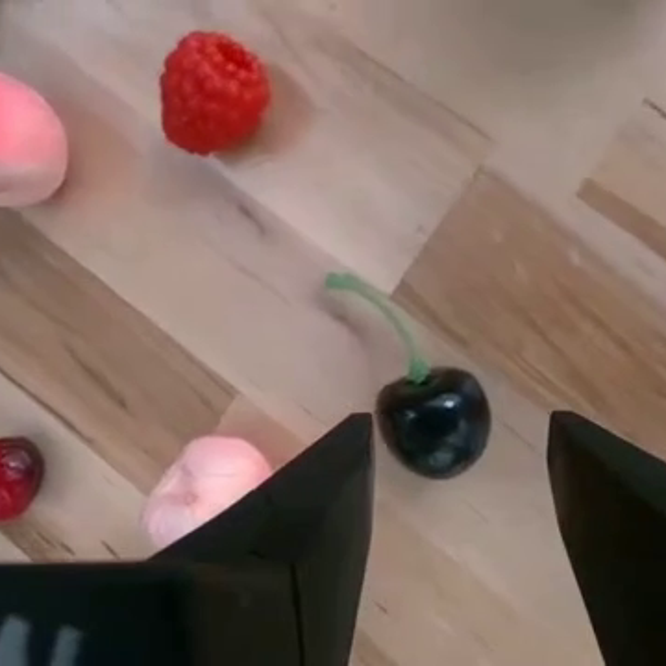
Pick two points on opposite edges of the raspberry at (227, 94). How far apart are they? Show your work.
True size ≈ 2.4 cm
Edges: (160, 94), (271, 94)
Apparent size = 271 - 160 = 111 px
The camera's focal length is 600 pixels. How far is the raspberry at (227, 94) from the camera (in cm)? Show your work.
Distance from the camera = focal length × true size / apparent size = 600 × 2.4 / 111 = 13.0 cm
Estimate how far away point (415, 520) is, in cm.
15.2
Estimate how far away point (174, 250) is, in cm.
15.7
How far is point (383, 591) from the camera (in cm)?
15.6
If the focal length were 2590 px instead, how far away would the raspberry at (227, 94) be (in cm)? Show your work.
Distance from the camera = focal length × true size / apparent size = 2590 × 2.4 / 111 = 56.0 cm
